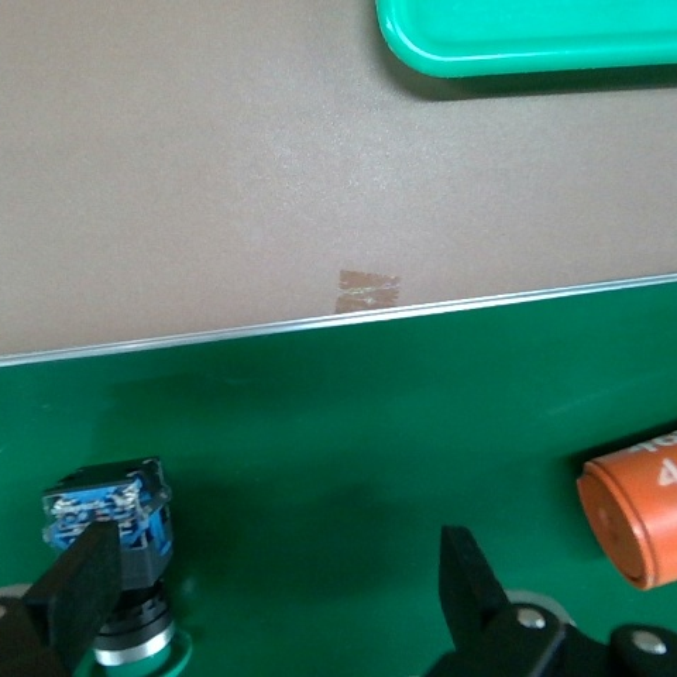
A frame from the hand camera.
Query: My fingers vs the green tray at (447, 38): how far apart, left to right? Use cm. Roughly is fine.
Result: Something like 7 centimeters right.
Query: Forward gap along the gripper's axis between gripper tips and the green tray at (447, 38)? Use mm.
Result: 104 millimeters in the pointing direction.
